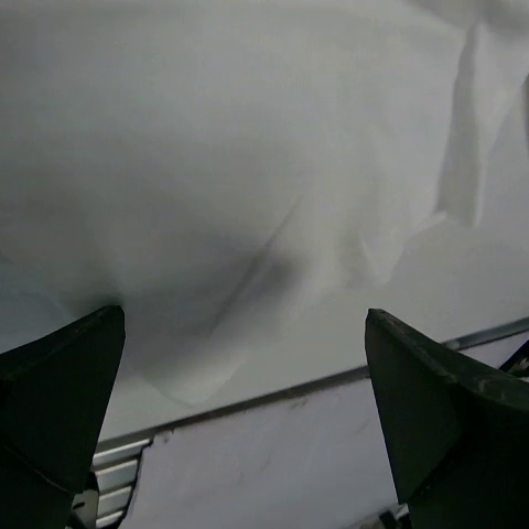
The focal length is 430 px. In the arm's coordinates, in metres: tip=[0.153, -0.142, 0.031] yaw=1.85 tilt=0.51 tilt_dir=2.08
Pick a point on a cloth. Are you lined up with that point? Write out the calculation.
Cloth: at (205, 165)
Where the gripper would land: (218, 282)
Offset right in the picture ≈ 0.000 m
Offset up in the picture ≈ 0.050 m
Picture right, in the arm's axes = (cos(yaw), sin(yaw)) = (cos(1.85), sin(1.85)) = (-0.276, 0.961)
Picture up, in the arm's axes = (-sin(yaw), cos(yaw)) = (-0.961, -0.276)
Move = offset right * picture right + offset up * picture up = 0.000 * (-0.276, 0.961) + 0.050 * (-0.961, -0.276) = (-0.048, -0.014) m
New position = tip + move = (0.153, -0.142) + (-0.048, -0.014) = (0.105, -0.156) m
Distance to move = sqrt((-0.048)^2 + (-0.014)^2) = 0.050 m
Lined up (within 0.02 m)? 0.050 >= 0.02, so no
